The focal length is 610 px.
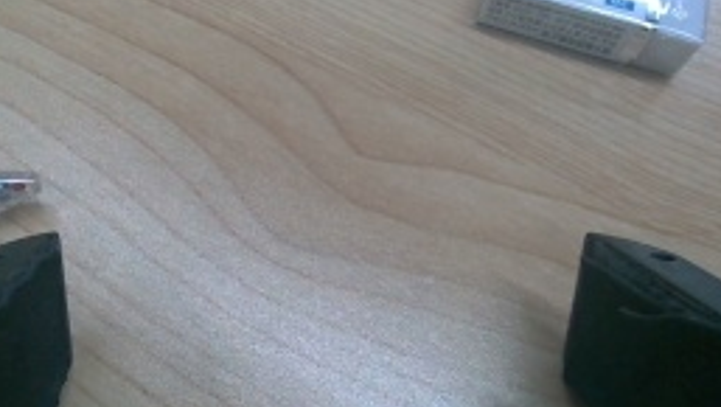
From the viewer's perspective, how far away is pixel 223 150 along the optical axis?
119mm

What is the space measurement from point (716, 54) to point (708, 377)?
0.336ft

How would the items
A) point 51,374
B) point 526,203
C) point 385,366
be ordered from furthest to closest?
point 526,203, point 385,366, point 51,374

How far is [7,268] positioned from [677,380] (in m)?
0.08

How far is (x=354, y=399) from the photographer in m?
0.10

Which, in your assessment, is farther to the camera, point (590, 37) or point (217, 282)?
point (590, 37)

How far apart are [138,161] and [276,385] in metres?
0.05

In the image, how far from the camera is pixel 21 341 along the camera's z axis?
0.07 metres

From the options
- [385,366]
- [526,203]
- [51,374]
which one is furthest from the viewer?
[526,203]

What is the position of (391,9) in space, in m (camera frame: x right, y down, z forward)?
(0.006, -0.044, 0.144)

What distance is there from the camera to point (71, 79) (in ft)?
0.41

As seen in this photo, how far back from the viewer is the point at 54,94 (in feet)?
0.40

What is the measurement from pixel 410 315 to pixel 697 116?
0.254ft

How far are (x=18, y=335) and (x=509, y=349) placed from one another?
0.08m

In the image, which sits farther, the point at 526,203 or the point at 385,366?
the point at 526,203

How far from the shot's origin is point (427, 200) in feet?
0.39

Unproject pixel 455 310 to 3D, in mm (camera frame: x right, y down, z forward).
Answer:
(16, 19, 109)

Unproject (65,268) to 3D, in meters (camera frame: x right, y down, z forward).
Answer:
(-0.053, 0.011, 0.102)

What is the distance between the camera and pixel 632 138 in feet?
0.44

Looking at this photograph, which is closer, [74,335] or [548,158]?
[74,335]

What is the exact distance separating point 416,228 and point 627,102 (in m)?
0.06

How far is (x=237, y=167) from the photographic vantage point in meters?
0.12

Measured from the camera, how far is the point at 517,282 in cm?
11.4
